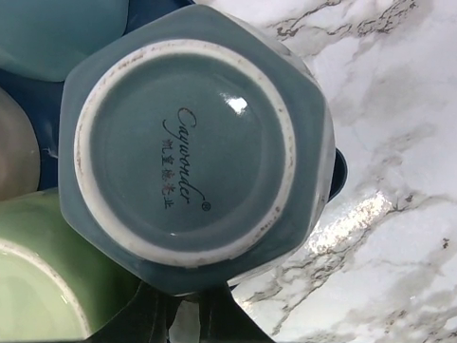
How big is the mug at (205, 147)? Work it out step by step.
Physical size: about 6.2 cm
Endpoints: (65, 218), (320, 90)
Apparent size = sqrt((320 - 65)^2 + (218 - 90)^2) = 285 px
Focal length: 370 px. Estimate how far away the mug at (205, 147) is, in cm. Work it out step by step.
Distance from the camera = focal length * physical size / apparent size = 370 * 6.2 / 285 = 8.0 cm
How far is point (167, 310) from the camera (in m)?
0.101
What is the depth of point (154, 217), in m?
0.082
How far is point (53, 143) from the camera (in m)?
0.196
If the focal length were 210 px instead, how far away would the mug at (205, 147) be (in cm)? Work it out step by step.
Distance from the camera = focal length * physical size / apparent size = 210 * 6.2 / 285 = 4.6 cm
